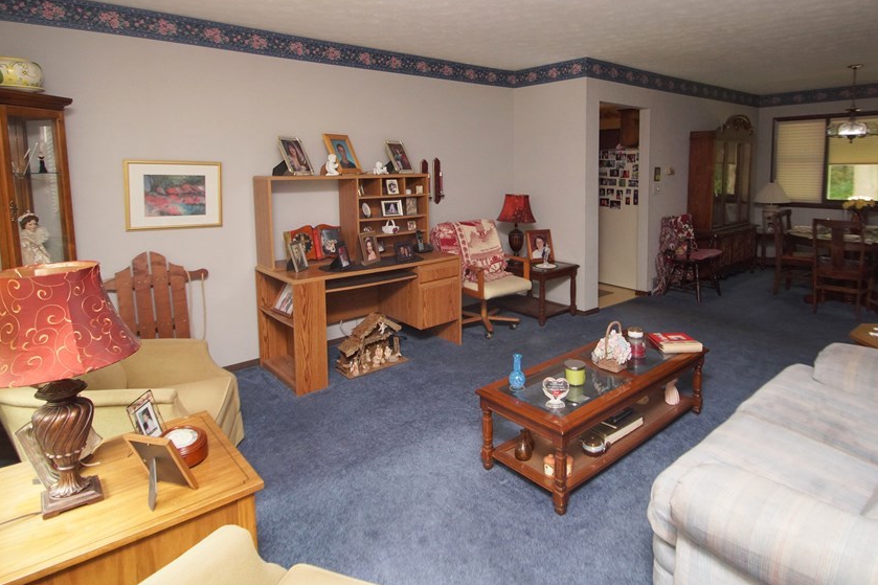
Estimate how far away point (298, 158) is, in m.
3.468
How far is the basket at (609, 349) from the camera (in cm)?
254.6
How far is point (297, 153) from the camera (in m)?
3.468
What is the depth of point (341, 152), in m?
3.734
